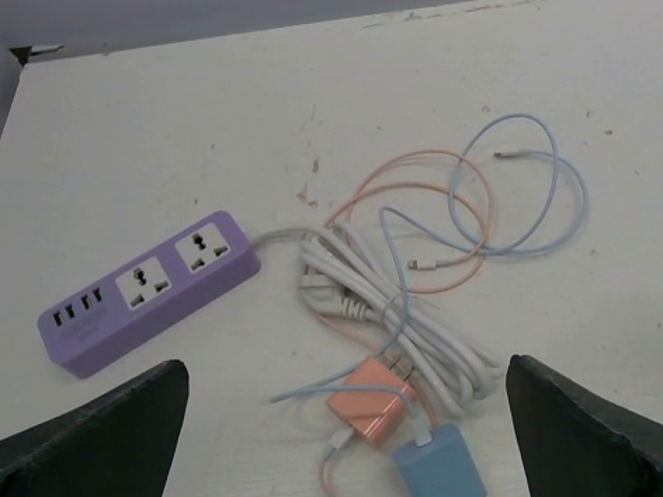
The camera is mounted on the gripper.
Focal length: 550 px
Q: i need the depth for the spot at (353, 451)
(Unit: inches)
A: It's 13.8 inches away.
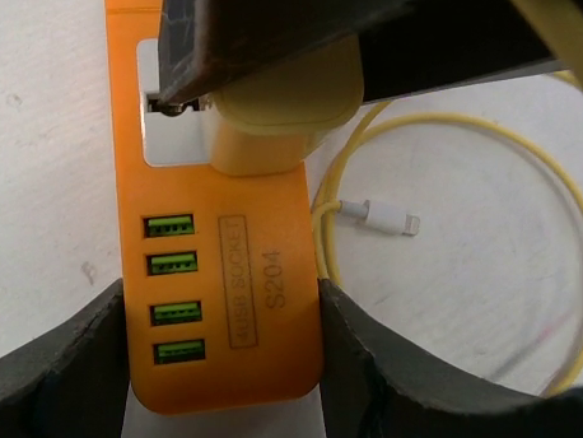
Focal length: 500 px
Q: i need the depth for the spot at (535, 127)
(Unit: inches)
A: It's 7.6 inches away.
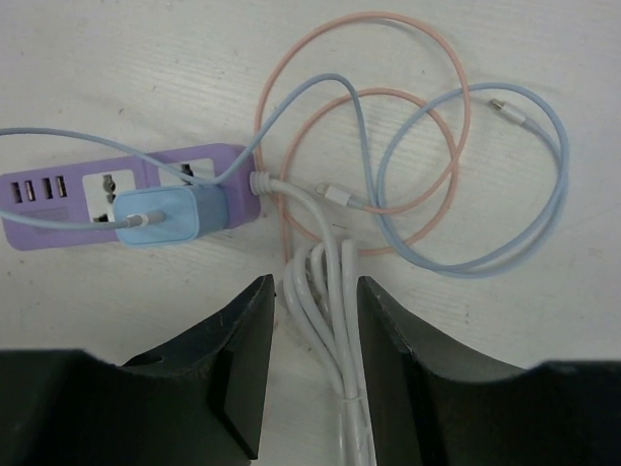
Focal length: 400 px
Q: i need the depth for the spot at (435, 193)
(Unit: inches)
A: It's 9.3 inches away.
